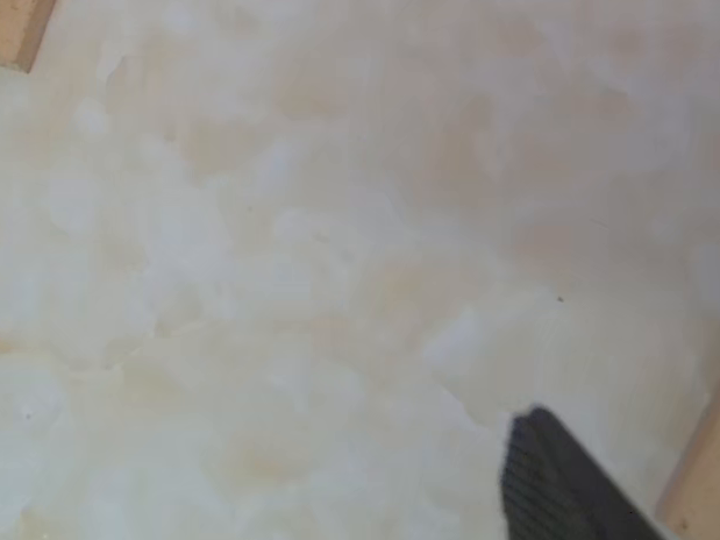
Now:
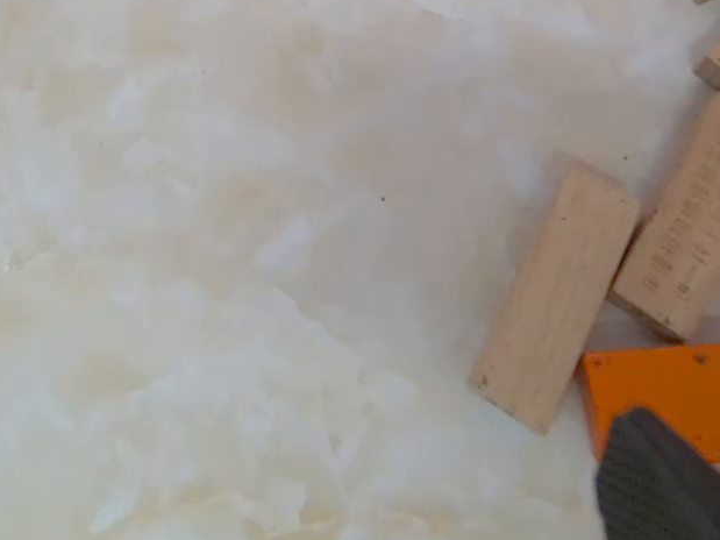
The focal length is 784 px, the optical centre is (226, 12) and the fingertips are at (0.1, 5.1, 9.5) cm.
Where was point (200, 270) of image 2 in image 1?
[360, 358]
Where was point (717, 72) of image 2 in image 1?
out of view
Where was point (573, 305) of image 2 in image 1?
out of view
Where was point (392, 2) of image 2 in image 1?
[571, 76]
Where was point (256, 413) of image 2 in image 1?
[422, 521]
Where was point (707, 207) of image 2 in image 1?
out of view
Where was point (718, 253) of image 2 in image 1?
out of view
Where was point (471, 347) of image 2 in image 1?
[660, 476]
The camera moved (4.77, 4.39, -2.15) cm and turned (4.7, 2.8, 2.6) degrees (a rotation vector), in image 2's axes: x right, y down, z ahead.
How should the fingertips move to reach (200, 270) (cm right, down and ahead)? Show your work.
Same point in image 1: (360, 358)
Lens distortion: small
Corrected for the turn = (360, 358) rotated by (-4.7, -2.8, -2.6) degrees = (343, 429)
Shift in y = 429 - 270 = 159 px
Pixels from centre = 429 - 12 = 417 px
Depth = (focal length * move down - pixels from centre * move ahead) / shift = (784 * 4.39 - 417 * (-2.15)) / 159 = (3441.76 - (-896.55)) / 159 = 4338.31 / 159 = 27.3 cm
Right of the camera ≈ -0.9 cm
Down from the camera ≈ 8.4 cm
From the fingertips = (right, down, depth) - fingertips = (-0.9, 8.4, 27.3) - (0.1, 5.1, 9.5) = (-1.0, 3.3, 17.8) cm
Between the fingers? no
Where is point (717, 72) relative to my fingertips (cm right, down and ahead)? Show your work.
Same point in image 1: out of view, so can't triangulate
Estimated depth ≈ 27.1 cm
Right of the camera ≈ 17.0 cm
Down from the camera ≈ 1.9 cm
From the fingertips = (right, down, depth) - fingertips = (17.0, 1.9, 27.1) - (0.1, 5.1, 9.5) = (16.9, -3.2, 17.6) cm
Between the fingers? no
